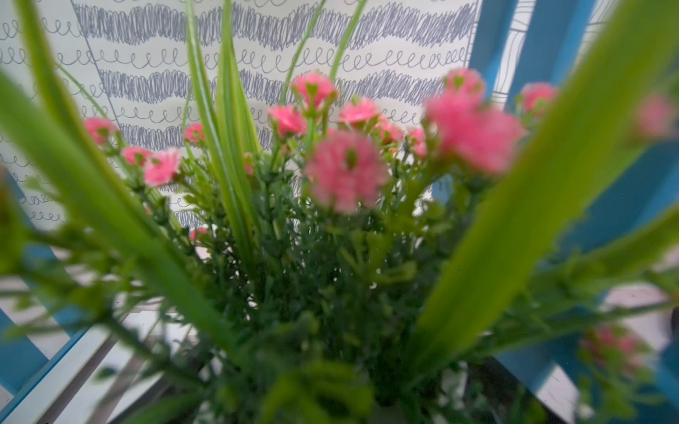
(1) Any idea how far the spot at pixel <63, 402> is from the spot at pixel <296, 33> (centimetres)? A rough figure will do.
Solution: 33cm
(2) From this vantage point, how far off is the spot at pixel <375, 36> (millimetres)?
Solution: 252mm
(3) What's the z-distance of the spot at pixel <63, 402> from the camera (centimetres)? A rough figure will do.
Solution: 15cm
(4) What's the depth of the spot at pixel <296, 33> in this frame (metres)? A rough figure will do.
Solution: 0.25m
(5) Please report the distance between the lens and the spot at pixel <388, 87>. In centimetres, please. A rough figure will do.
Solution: 27cm
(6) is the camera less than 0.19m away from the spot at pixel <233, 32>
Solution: Nope
